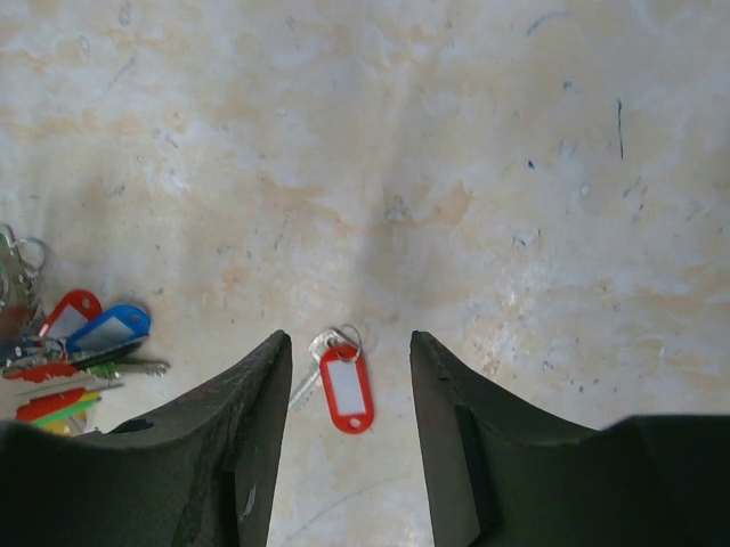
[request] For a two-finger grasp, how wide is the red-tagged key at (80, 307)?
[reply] 1.6 centimeters
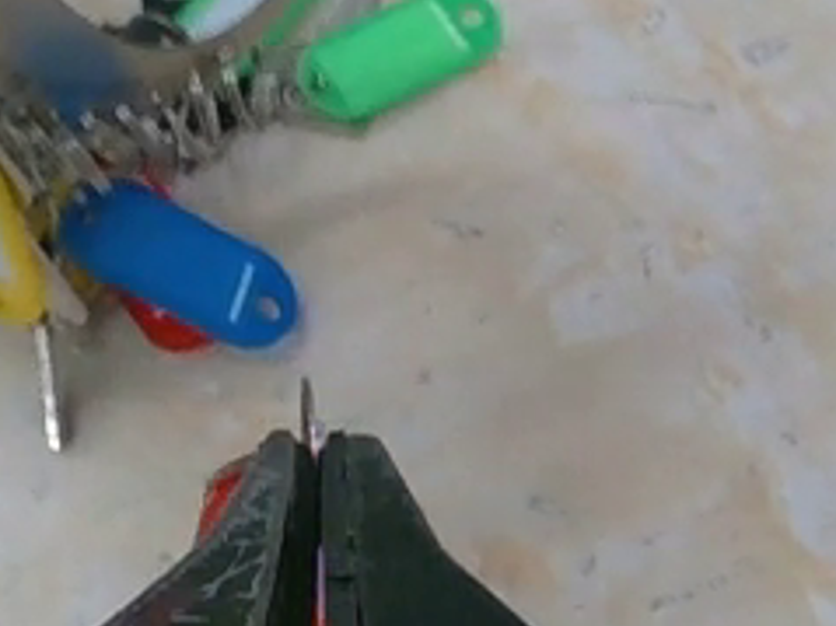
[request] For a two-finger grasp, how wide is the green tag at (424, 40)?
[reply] 1.9 centimeters
